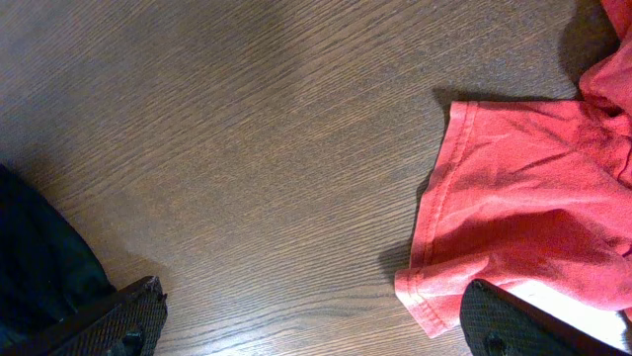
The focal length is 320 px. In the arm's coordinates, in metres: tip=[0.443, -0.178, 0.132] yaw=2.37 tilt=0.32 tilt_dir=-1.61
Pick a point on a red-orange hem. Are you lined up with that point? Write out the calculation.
Red-orange hem: at (437, 193)
Going straight down, the gripper lands at: (356, 189)
Gap right in the image ≈ 0.054 m
Gap up in the image ≈ 0.002 m
Image right, in the arm's axes = (cos(yaw), sin(yaw)) = (cos(2.37), sin(2.37)) = (-0.717, 0.697)
Image up, in the arm's axes = (-sin(yaw), cos(yaw)) = (-0.697, -0.717)
Move = gap right · image right + gap up · image up = 0.054 · (-0.717, 0.697) + 0.002 · (-0.697, -0.717) = (-0.040, 0.036) m
Goal = tip + move = (0.443, -0.178) + (-0.040, 0.036) = (0.403, -0.142) m
Length of the move = √((-0.040)² + 0.036²) = 0.054 m
Lined up (within 0.02 m)? 0.054 ≥ 0.02, so no
